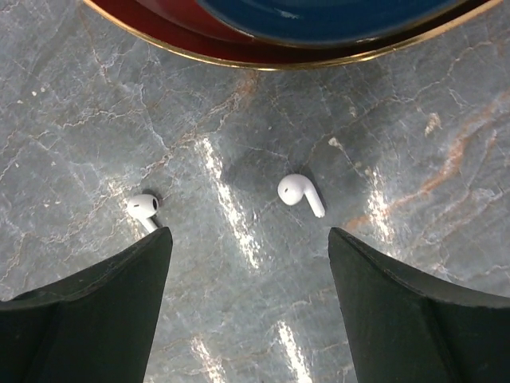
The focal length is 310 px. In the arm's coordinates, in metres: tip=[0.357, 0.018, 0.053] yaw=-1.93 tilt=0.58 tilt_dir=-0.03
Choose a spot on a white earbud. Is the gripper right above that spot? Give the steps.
White earbud: pixel (295, 187)
Going straight down, the gripper lands at: (264, 205)
Offset right in the image ~ 0.018 m
Offset up in the image ~ 0.017 m
Image right, in the arm's axes = (cos(yaw), sin(yaw)) = (cos(-1.93), sin(-1.93)) = (-0.352, -0.936)
Image up, in the arm's axes = (-sin(yaw), cos(yaw)) = (0.936, -0.352)
Move = offset right * image right + offset up * image up = 0.018 * (-0.352, -0.936) + 0.017 * (0.936, -0.352) = (0.010, -0.023) m
Goal = tip + move = (0.357, 0.018) + (0.010, -0.023) = (0.367, -0.005) m
Distance to move = sqrt(0.010**2 + (-0.023)**2) = 0.025 m
Lined up (within 0.02 m)? 0.025 >= 0.02, so no
